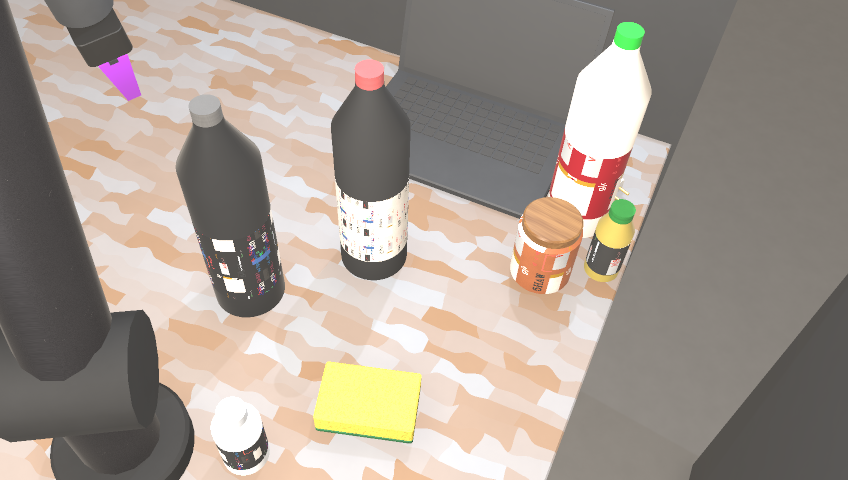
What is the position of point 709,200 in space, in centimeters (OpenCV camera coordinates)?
(90.1, -12.5, 237.9)

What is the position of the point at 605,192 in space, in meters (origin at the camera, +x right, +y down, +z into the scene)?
(0.235, -0.061, 0.974)

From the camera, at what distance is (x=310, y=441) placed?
2.774ft

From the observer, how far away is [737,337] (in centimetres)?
206.5

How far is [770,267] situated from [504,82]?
55.82 inches

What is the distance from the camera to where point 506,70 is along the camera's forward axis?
115.9cm

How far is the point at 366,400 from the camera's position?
0.843 metres

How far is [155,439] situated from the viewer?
2.608 ft

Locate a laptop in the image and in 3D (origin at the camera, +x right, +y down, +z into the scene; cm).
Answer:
(493, 92), at (11.0, -23.3, 118.8)

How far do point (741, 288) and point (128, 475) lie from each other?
6.077ft

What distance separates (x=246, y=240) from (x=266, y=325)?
0.491 feet

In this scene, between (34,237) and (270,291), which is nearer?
(34,237)

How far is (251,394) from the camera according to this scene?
0.879 metres

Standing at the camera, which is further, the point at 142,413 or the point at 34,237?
the point at 142,413

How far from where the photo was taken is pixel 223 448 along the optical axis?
2.518 feet

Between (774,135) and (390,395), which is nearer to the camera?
(390,395)

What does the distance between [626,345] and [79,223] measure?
167.2 cm

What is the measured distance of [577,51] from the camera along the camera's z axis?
109.8cm
